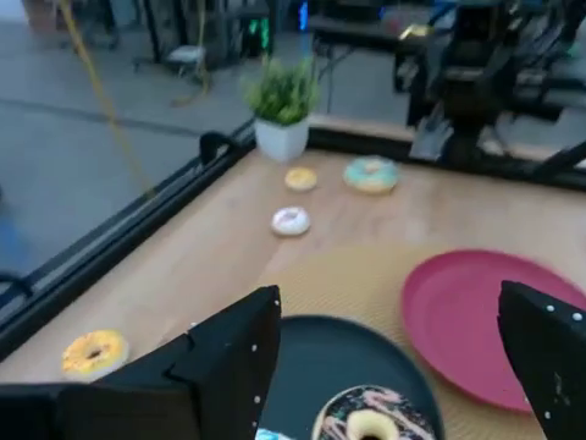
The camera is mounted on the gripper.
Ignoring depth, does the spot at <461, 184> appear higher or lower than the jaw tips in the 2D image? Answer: Higher.
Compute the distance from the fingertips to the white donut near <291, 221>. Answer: 16.2 inches.
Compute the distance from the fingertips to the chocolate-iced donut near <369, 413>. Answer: 7.9 inches.
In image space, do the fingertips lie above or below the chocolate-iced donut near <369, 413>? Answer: Above.
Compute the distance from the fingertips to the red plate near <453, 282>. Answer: 13.5 inches.
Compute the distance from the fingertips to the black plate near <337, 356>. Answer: 9.9 inches.
